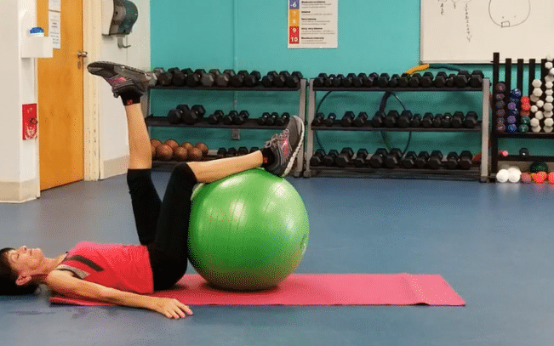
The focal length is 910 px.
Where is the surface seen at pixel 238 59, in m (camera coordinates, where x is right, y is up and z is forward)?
(-0.36, 1.08, 8.58)

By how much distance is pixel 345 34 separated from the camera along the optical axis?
8.38 metres

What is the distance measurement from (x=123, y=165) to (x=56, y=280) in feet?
15.3

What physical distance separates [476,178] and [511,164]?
394 millimetres

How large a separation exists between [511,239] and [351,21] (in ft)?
12.3

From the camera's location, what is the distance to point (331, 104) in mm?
8499

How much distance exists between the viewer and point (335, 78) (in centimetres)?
805

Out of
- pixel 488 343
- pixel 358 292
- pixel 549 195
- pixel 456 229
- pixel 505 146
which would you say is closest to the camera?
pixel 488 343

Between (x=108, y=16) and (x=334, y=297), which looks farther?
(x=108, y=16)

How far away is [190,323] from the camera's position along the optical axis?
338cm

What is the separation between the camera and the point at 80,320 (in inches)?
135

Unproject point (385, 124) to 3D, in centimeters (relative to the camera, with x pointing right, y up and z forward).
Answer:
(94, 42, 786)

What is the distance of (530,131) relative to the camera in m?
7.77

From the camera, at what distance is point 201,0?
859cm

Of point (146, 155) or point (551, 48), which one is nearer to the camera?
point (146, 155)

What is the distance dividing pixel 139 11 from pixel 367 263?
472 cm

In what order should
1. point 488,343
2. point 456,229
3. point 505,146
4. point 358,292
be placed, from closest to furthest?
point 488,343 → point 358,292 → point 456,229 → point 505,146

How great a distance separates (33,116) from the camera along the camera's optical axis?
642 centimetres

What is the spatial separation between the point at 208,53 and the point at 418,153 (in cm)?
218

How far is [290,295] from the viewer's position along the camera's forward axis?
3772mm

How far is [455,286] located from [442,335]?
0.75m

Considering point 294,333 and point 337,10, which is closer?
point 294,333

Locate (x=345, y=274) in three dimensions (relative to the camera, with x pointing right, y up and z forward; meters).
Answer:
(0.31, -0.47, 4.20)
